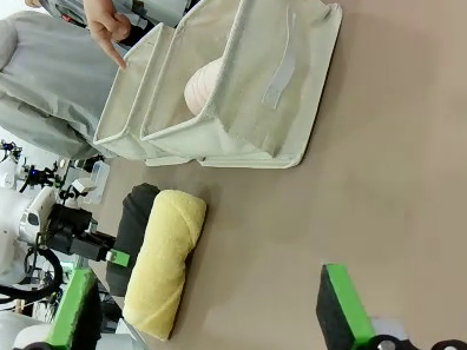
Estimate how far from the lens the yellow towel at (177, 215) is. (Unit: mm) The camera is 607 millimeters from the yellow towel at (177, 215).
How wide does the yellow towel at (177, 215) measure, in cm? Roughly 7.1 centimeters.
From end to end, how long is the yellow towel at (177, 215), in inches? It comes to about 8.4 inches.
